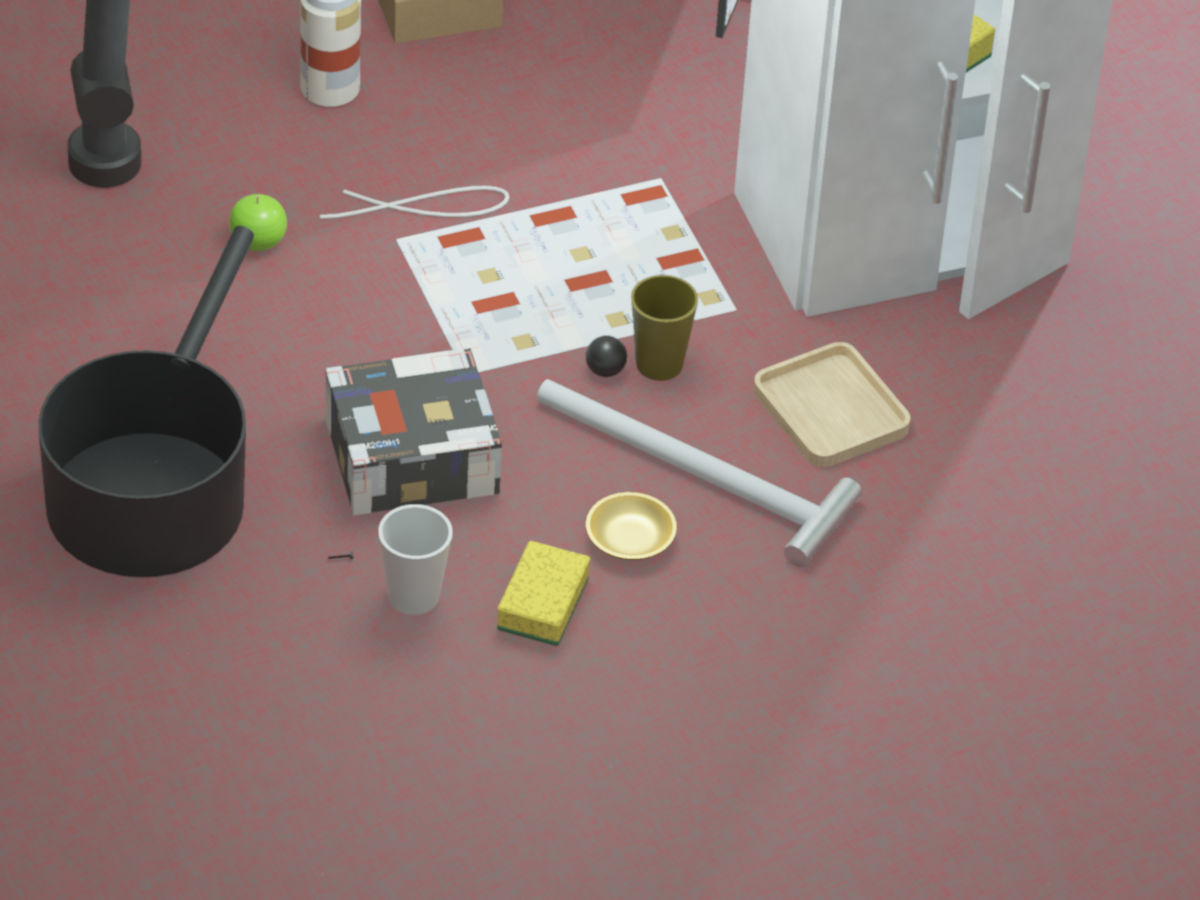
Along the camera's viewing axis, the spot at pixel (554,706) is 445 cm out.
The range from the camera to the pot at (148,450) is 466 cm.
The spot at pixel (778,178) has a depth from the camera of 481 cm.
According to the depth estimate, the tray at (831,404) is 475 cm from the camera.
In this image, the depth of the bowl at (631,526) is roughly 462 cm.
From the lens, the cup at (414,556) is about 446 cm away.
